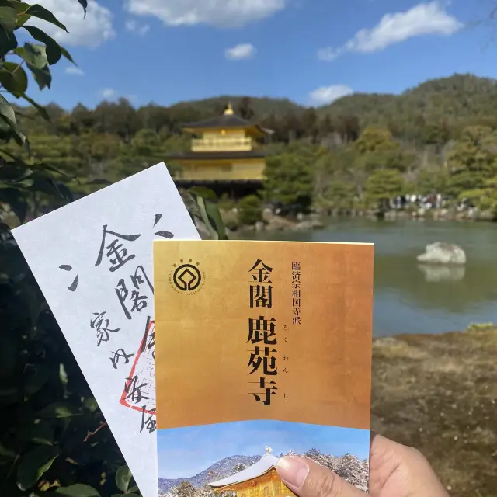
the brochure cover at (261,363) distance from lens (meters): 0.333
camera depth of the surface at (319,321) (meters): 0.332
depth to the surface at (45,333) (meters): 0.349
real distance the brochure cover at (261,363) to the surface at (45,333) (meters): 0.110
